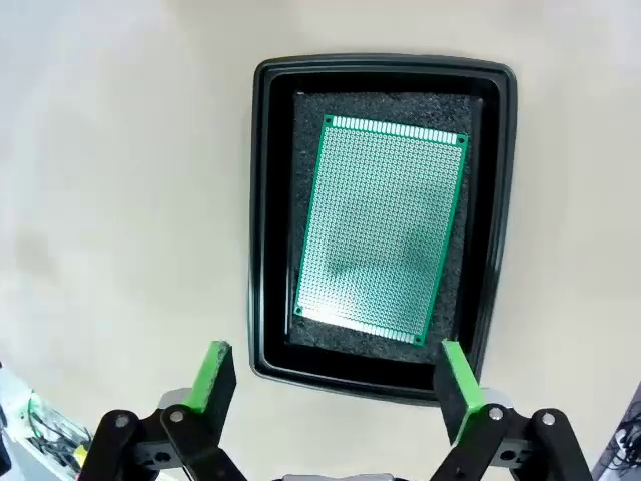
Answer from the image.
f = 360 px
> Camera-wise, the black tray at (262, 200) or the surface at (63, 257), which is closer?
the black tray at (262, 200)
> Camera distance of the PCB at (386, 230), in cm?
20.2 centimetres
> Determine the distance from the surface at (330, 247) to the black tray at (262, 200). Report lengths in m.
0.048 metres
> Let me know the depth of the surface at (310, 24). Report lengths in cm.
20.1 centimetres
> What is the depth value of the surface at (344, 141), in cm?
19.8 centimetres
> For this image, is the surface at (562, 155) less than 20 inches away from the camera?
yes
